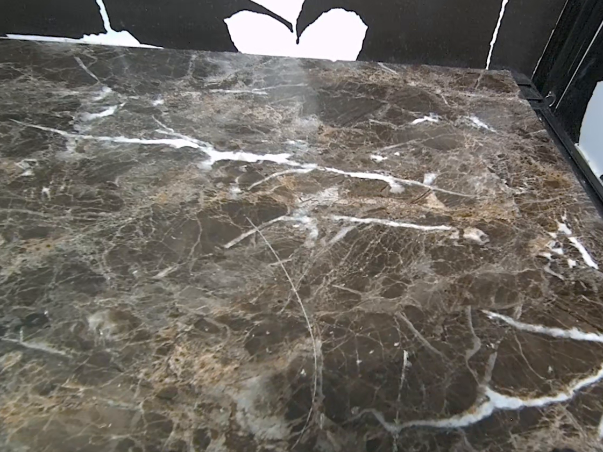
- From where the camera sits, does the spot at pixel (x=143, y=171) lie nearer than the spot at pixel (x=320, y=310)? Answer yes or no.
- No.
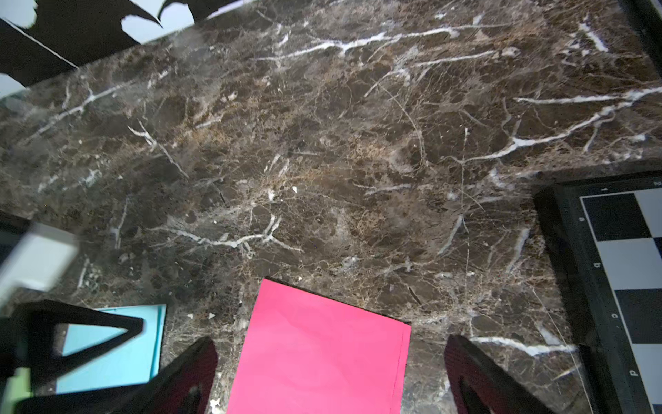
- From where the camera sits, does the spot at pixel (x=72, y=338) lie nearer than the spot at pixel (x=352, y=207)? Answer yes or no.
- No.
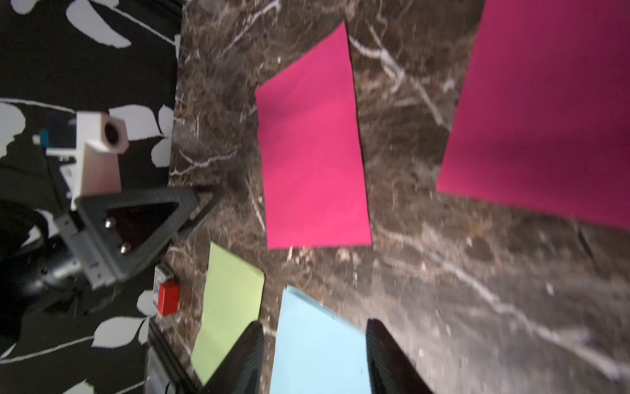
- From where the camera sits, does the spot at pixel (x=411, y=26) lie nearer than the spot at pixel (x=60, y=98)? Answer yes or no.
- Yes.
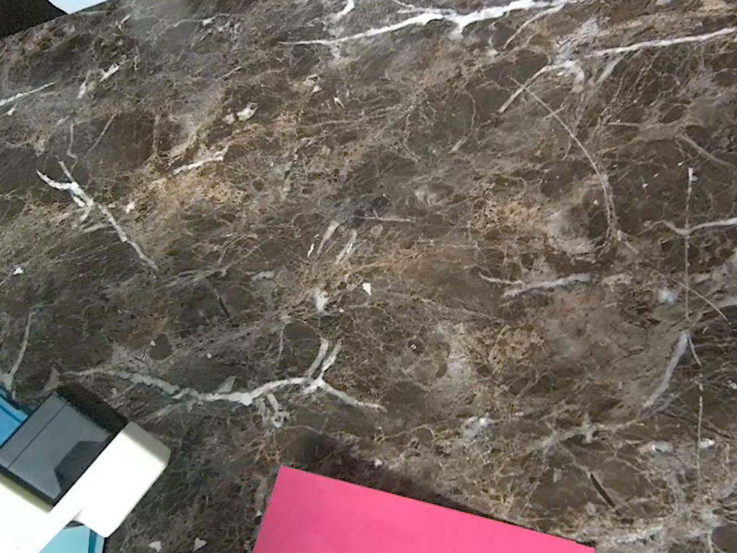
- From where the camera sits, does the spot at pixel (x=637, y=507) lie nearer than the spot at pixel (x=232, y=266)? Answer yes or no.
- Yes.
